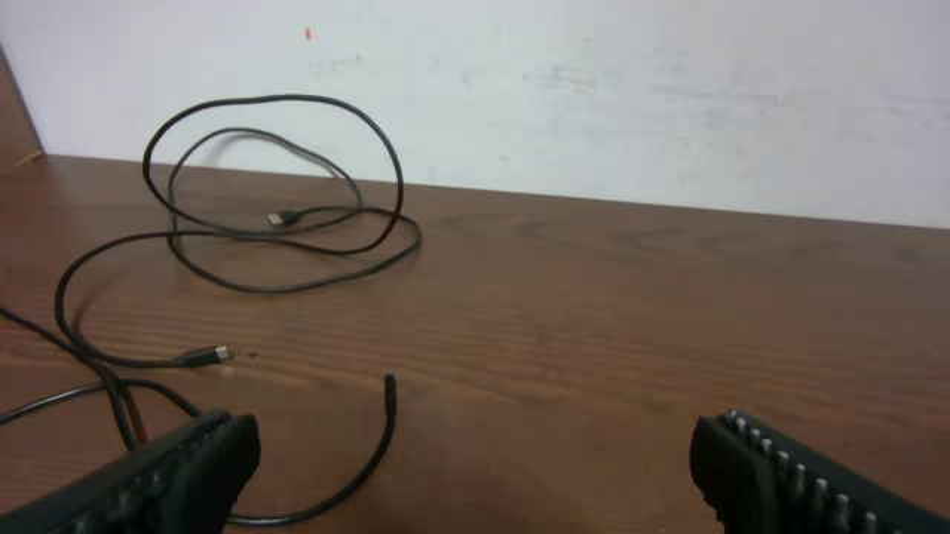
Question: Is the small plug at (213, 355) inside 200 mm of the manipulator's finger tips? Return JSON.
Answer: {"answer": false}

